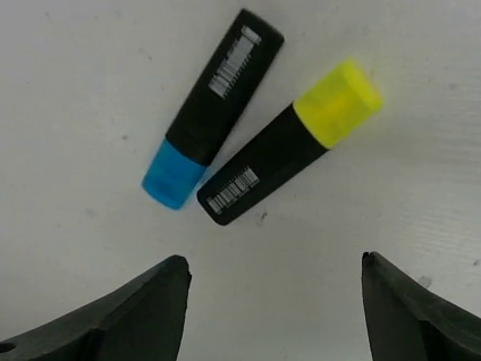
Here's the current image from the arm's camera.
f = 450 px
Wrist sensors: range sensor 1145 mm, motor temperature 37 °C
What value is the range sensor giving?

The range sensor reads 1145 mm.

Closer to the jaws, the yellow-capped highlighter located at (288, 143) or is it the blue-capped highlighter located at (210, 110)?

the yellow-capped highlighter

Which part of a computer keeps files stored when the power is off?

The hard drive or SSD

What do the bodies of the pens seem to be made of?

They seem to be made of plastic.

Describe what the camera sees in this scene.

Two highlighters with black bodies lie close together on a pale, slightly marked surface, one with a blue cap and the other with a yellow cap. Both have barcodes on their bodies. The dark fingers of a gripper reach in from the bottom corners.

